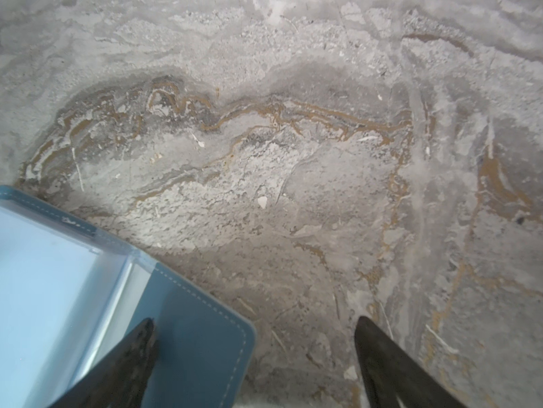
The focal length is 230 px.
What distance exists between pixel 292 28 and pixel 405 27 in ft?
0.220

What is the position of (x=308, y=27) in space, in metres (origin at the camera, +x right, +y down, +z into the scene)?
(0.022, -0.101, 0.139)

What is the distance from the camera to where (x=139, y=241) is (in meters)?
0.116

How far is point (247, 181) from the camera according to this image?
0.123 meters

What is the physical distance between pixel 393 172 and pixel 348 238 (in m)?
0.042

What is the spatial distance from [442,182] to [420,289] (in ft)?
0.173

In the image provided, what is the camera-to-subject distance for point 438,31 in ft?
0.462

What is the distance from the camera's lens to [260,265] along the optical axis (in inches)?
4.60

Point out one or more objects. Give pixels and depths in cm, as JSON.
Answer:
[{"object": "sleeves", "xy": [15, 282], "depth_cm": 10.3}, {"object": "blue cover", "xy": [198, 336], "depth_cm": 9.3}]

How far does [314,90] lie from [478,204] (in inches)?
4.02

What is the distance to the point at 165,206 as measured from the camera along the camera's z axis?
0.393ft

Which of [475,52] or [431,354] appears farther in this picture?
[475,52]

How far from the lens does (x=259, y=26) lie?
0.454 feet

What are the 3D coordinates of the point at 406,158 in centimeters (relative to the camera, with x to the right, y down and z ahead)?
(7.2, -2.3, 12.8)

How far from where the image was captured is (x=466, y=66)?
0.451 ft

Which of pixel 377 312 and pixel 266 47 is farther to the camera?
pixel 266 47

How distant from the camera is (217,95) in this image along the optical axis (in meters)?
0.131
